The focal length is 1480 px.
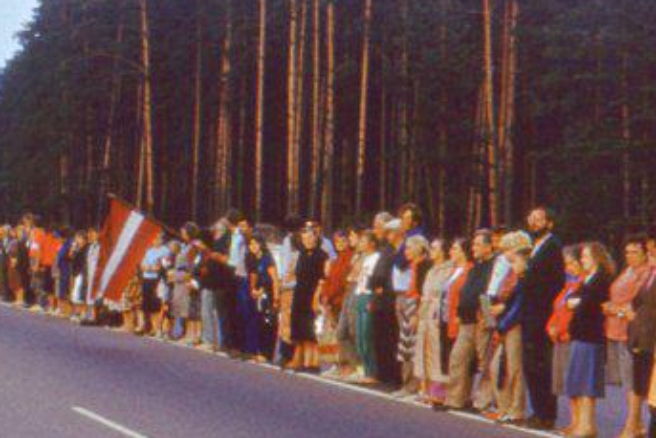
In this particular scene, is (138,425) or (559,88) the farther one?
(559,88)

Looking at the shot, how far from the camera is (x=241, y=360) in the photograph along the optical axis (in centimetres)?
2101

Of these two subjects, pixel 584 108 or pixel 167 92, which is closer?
pixel 584 108

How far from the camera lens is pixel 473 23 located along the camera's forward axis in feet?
186

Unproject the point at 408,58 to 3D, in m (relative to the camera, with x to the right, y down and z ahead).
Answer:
(2.95, -5.97, 56.40)

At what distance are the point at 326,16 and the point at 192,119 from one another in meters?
17.3

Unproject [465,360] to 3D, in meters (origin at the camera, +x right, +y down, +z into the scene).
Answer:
(1.42, 1.47, 15.46)

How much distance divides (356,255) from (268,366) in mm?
2358

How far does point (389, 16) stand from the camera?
2259 inches

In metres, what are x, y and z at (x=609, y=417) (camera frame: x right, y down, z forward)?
(2.89, 2.06, 15.54)

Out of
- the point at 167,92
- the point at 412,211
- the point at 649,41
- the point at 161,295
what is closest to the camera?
the point at 412,211

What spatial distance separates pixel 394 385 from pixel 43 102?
63171mm

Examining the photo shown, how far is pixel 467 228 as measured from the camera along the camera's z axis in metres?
57.1

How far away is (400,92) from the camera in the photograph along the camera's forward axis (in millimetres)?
59813

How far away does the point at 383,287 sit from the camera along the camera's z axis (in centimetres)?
1744

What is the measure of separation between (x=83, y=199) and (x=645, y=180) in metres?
32.2

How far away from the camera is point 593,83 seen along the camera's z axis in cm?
5063

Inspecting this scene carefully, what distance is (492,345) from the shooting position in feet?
49.8

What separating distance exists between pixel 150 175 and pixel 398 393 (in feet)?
146

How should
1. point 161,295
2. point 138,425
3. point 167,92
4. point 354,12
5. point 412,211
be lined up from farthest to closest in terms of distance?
point 167,92 > point 354,12 > point 161,295 > point 412,211 > point 138,425

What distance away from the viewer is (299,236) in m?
20.4

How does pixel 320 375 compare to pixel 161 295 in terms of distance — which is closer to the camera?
pixel 320 375

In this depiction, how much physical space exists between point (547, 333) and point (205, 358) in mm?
7798
